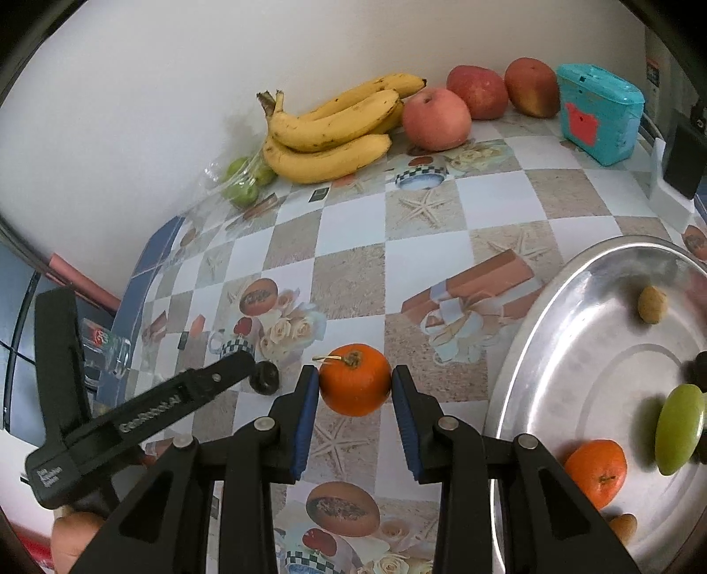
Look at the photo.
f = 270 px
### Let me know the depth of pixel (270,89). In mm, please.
296mm

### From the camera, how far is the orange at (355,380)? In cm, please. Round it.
11cm

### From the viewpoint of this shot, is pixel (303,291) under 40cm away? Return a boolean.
True

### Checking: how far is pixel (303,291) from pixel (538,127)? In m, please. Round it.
0.31m

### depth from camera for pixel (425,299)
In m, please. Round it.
0.18m

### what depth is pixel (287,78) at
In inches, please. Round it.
11in

